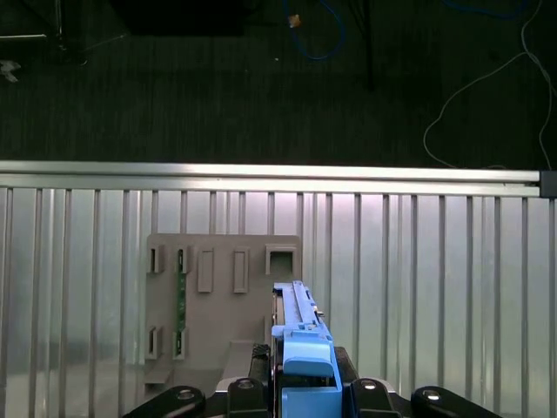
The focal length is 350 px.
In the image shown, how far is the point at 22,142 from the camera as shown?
1.273m

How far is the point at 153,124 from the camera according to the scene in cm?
128.1

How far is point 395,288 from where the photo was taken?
0.477m

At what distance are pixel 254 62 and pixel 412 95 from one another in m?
0.610

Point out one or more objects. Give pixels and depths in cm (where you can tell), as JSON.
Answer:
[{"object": "grey fixture", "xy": [223, 295], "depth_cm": 45.6}, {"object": "disk", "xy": [294, 322]}]

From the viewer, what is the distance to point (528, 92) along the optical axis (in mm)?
1318

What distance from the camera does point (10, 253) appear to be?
0.462 metres

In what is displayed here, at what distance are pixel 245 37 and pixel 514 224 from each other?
1154 mm

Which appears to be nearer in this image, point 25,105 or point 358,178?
point 358,178

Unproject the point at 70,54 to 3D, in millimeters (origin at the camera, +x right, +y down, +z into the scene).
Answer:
(-785, -598, 1281)

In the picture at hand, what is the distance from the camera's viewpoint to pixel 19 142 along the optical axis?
4.175 ft

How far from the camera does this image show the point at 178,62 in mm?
1288

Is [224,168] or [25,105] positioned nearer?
[224,168]

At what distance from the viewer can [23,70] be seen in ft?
4.183

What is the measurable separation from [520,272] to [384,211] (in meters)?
0.214

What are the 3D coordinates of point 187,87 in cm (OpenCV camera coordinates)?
(-34.2, -47.2, 128.6)

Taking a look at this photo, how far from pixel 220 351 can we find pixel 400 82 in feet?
3.980
